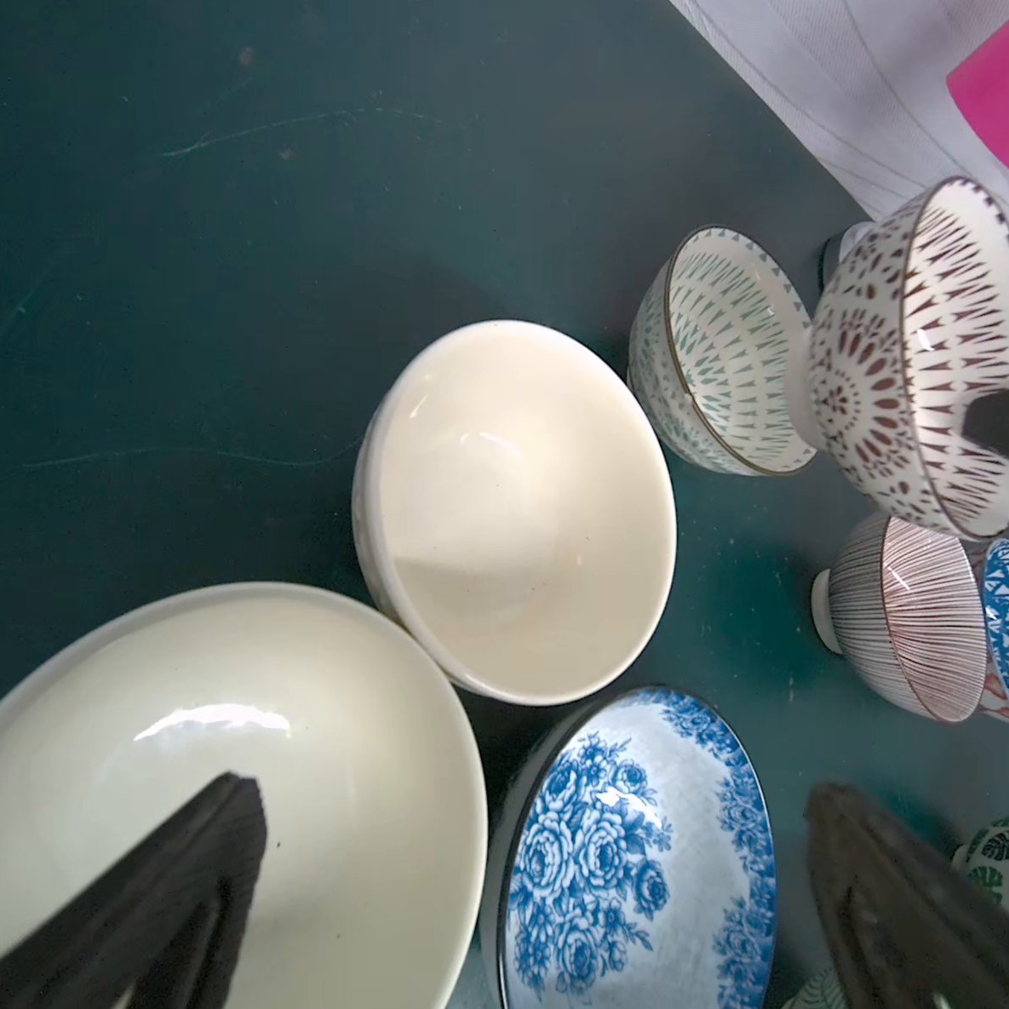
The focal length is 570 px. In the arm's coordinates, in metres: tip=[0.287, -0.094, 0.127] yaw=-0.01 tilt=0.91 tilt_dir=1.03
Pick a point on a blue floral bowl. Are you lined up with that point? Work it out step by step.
Blue floral bowl: at (631, 859)
Where the gripper would land if lowered vertically: (380, 756)
Error right in the image ≈ 0.113 m
Error up in the image ≈ -0.047 m
Image right, in the arm's axes = (cos(yaw), sin(yaw)) = (cos(-0.01), sin(-0.01)) = (1.000, -0.010)
Image up, in the arm's axes = (-sin(yaw), cos(yaw)) = (0.010, 1.000)
Move = error right × image right + error up × image up = 0.113 × (1.000, -0.010) + (-0.047) × (0.010, 1.000) = (0.113, -0.048) m
New position = tip + move = (0.287, -0.094) + (0.113, -0.048) = (0.400, -0.142) m
Length of the move = √(0.113² + (-0.048)²) = 0.123 m
Lined up (within 0.02 m)? 0.123 ≥ 0.02, so no
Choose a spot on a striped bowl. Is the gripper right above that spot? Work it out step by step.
Striped bowl: at (914, 628)
Where the gripper would land if lowered vertically: (380, 756)
Error right in the image ≈ 0.325 m
Error up in the image ≈ 0.041 m
Image right, in the arm's axes = (cos(yaw), sin(yaw)) = (cos(-0.01), sin(-0.01)) = (1.000, -0.010)
Image up, in the arm's axes = (-sin(yaw), cos(yaw)) = (0.010, 1.000)
Move = error right × image right + error up × image up = 0.325 × (1.000, -0.010) + 0.041 × (0.010, 1.000) = (0.325, 0.038) m
New position = tip + move = (0.287, -0.094) + (0.325, 0.038) = (0.612, -0.056) m
Length of the move = √(0.325² + 0.038²) = 0.327 m
Lined up (within 0.02 m)? 0.327 ≥ 0.02, so no
